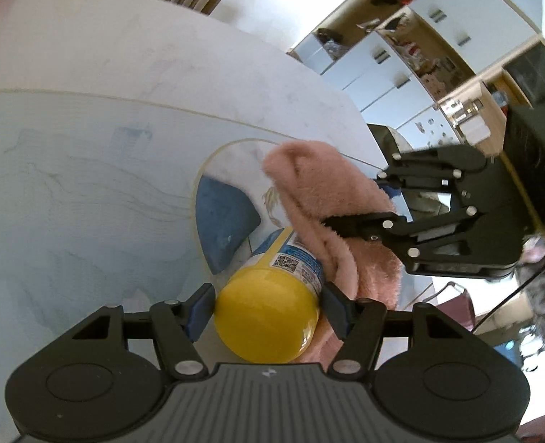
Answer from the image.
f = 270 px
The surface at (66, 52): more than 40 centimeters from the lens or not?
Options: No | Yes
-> No
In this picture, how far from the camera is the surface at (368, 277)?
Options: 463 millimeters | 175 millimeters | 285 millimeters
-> 175 millimeters
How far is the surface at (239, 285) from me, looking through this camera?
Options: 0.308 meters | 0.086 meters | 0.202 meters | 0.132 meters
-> 0.132 meters
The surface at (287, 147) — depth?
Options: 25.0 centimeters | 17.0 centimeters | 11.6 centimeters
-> 17.0 centimeters
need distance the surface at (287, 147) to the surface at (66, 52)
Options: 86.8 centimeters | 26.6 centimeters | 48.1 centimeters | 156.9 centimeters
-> 26.6 centimeters
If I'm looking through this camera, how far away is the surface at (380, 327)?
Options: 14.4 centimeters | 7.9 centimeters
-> 7.9 centimeters
